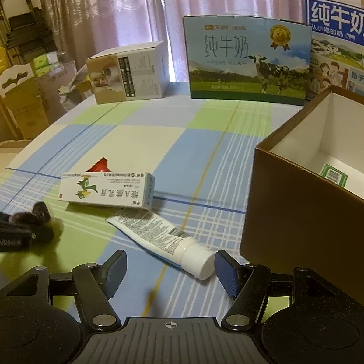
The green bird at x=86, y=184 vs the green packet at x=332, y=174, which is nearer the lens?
the green packet
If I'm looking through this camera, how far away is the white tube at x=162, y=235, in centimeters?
approx. 21.6 centimeters
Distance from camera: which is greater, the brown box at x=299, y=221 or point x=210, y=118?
point x=210, y=118
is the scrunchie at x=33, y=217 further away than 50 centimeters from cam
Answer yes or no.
no
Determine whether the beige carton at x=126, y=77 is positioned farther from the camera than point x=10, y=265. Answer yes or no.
yes
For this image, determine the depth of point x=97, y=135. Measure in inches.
approx. 16.6 inches
